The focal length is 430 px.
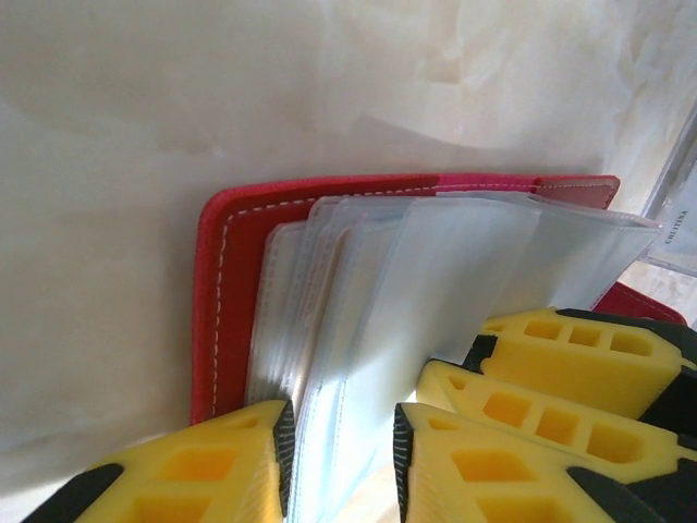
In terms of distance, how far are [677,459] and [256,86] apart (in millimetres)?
108

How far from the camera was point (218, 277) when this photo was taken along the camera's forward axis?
71mm

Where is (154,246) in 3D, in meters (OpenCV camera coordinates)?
(-0.031, -0.003, 0.070)

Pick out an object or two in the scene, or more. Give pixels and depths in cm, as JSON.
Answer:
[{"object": "card holder", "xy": [234, 274], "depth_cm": 7.3}]

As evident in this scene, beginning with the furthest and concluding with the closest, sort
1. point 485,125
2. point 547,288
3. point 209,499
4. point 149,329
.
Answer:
1. point 547,288
2. point 485,125
3. point 149,329
4. point 209,499

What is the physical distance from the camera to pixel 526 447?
6.9cm

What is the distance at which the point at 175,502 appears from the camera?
58 mm

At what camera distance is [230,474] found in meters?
0.061

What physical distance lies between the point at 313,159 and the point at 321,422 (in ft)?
0.200

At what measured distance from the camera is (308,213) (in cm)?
7.7

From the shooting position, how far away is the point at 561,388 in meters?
0.128

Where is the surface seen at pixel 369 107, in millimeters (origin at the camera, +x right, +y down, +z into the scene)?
(6, -30, 83)

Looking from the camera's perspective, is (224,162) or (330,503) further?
(330,503)

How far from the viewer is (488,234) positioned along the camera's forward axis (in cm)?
10.9

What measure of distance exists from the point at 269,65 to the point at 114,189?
3.0 centimetres

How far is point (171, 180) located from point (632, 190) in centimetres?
19.9

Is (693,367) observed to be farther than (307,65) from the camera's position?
Yes

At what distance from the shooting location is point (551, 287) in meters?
0.143
